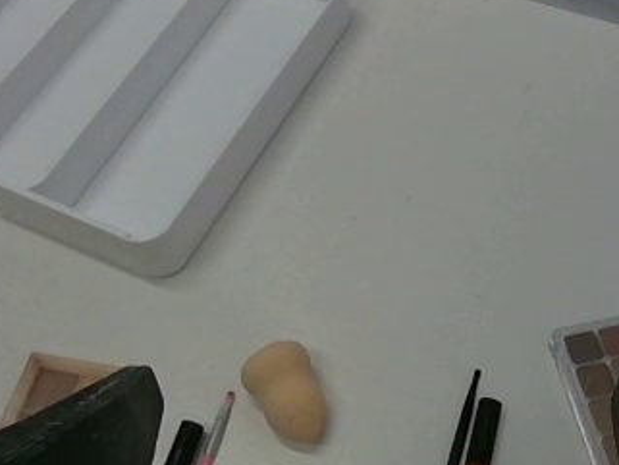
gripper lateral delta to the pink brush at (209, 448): Left 9.3 centimetres
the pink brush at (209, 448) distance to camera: 40.8 centimetres
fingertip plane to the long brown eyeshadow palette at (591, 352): 17.2 centimetres
